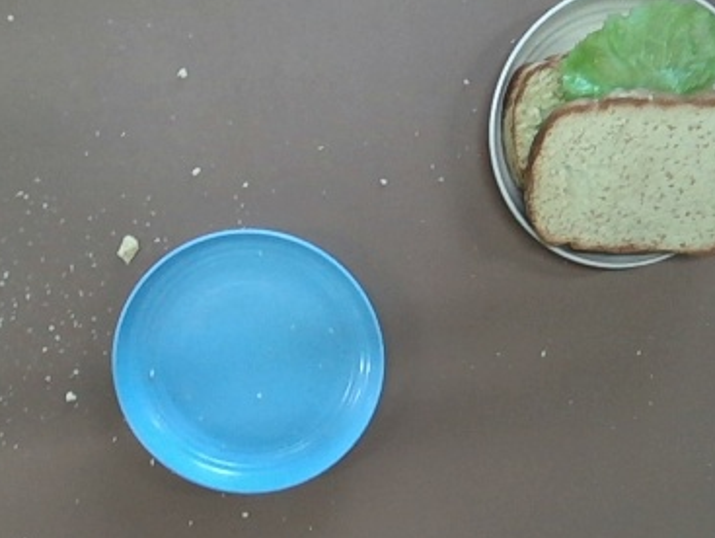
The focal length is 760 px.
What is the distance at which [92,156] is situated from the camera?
21.08 inches

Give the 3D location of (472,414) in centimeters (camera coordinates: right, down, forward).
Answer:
(8.9, 11.4, 59.2)

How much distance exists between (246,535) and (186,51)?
0.369 m

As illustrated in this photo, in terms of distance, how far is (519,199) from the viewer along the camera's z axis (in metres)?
0.564

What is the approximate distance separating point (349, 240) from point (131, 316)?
0.169 meters

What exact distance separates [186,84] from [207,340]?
0.185 metres

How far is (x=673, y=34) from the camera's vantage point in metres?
0.525

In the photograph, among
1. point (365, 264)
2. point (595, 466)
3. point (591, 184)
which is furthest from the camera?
point (595, 466)

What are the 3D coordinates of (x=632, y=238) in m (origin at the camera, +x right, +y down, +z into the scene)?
(0.191, -0.020, 0.547)

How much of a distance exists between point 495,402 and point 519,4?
0.294m

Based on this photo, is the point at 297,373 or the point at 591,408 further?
the point at 591,408

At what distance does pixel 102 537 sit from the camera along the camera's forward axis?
1.863ft

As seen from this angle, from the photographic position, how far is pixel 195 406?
0.560 meters

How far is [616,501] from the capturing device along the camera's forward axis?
61.4cm

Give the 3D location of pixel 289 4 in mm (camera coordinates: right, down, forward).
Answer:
(-49, -185, 541)

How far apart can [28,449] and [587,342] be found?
440 millimetres

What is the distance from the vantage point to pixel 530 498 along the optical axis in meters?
0.605

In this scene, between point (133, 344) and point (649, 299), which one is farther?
point (649, 299)

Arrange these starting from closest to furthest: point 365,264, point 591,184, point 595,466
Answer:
point 591,184, point 365,264, point 595,466

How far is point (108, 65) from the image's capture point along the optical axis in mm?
530

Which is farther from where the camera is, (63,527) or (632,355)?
(632,355)

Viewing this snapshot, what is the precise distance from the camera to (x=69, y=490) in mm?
561

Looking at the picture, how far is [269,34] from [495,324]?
0.271 meters
